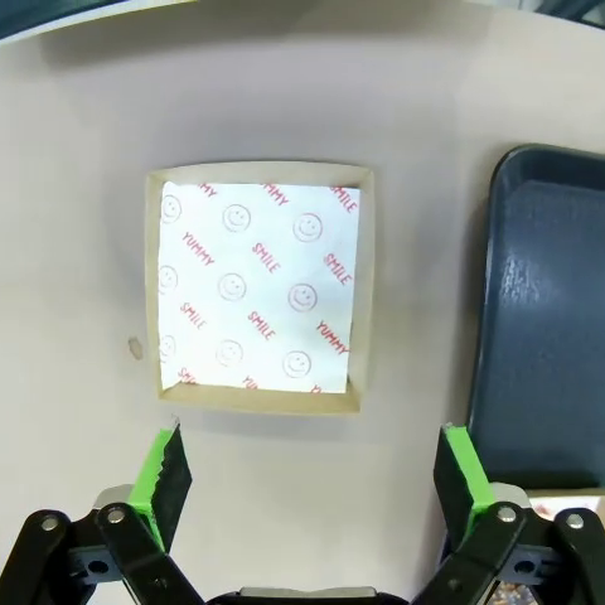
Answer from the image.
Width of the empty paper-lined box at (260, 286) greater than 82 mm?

Yes

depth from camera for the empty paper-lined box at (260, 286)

Approximately 28.7 cm.

